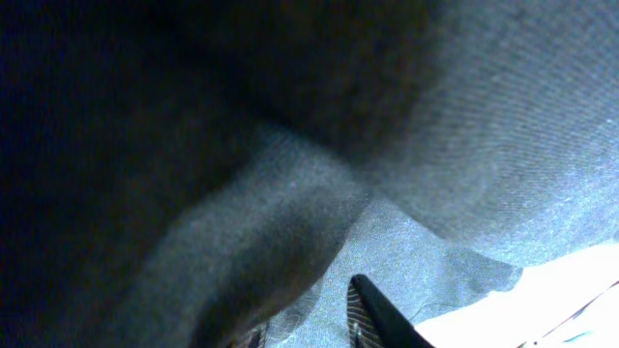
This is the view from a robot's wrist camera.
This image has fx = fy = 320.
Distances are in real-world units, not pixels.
The spot at pixel <600, 333> and the spot at pixel <548, 319> sit about 5.7 inches from each other.
The spot at pixel <548, 319> appears at a camera distance of 15.3 inches.
From the lens, the spot at pixel <580, 300> is about 15.9 inches away.
The camera is separated from the spot at pixel <600, 333> by 17.8 inches.
By my estimate, the spot at pixel <566, 304> is 15.1 inches from the camera.
